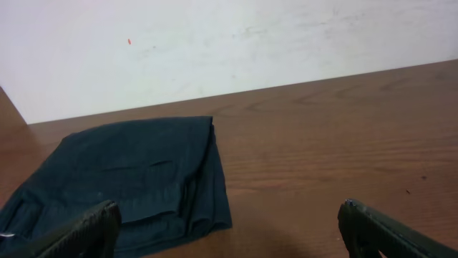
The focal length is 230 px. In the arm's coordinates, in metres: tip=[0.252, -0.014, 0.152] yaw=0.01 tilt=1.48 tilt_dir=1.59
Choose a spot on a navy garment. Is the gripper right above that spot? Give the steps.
Navy garment: pixel (122, 172)
Spot straight below the gripper: below the image
Error right in the image ≈ -0.158 m
Error up in the image ≈ 0.169 m
Image right, in the arm's axes = (cos(yaw), sin(yaw)) = (cos(0.01), sin(0.01)) = (1.000, 0.010)
Image up, in the arm's axes = (-sin(yaw), cos(yaw)) = (-0.010, 1.000)
Move = error right × image right + error up × image up = -0.158 × (1.000, 0.010) + 0.169 × (-0.010, 1.000) = (-0.160, 0.167) m
New position = tip + move = (0.252, -0.014) + (-0.160, 0.167) = (0.092, 0.153) m
Length of the move = √((-0.160)² + 0.167²) = 0.231 m
Lined up (within 0.02 m)? 0.231 ≥ 0.02, so no
